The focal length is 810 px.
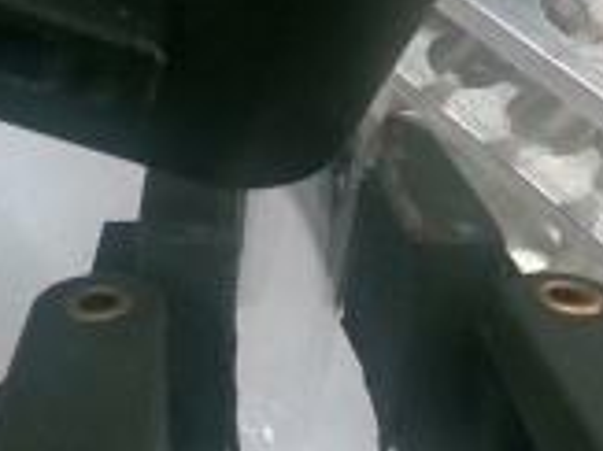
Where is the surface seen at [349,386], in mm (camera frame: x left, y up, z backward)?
(-10, -35, -182)

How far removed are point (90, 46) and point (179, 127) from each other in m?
0.010

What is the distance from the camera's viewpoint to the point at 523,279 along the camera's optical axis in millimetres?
80

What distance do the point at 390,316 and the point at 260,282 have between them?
0.015 m

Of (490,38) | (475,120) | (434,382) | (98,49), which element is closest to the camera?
(98,49)

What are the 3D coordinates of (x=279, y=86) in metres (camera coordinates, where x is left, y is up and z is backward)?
(0.002, 0.010, -0.058)

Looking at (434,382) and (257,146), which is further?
(434,382)

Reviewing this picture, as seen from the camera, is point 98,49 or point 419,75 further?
point 419,75

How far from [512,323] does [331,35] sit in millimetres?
34

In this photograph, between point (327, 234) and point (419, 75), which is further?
point (419, 75)

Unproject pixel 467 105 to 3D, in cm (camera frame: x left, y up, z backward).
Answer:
(-3.4, 2.5, -16.8)

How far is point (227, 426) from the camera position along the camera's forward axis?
0.083m

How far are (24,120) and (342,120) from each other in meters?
0.024

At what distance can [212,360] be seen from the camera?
8.1cm

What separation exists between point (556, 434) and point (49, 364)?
4.0cm

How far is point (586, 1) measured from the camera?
0.474 ft

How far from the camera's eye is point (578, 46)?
5.44 inches

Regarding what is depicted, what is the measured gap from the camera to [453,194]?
0.087 m

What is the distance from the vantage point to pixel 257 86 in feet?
0.191

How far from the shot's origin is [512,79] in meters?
0.164

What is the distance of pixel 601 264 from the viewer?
15.6 centimetres

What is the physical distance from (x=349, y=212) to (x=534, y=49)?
6.6 cm

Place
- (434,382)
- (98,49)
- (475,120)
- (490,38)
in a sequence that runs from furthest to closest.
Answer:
(475,120), (490,38), (434,382), (98,49)
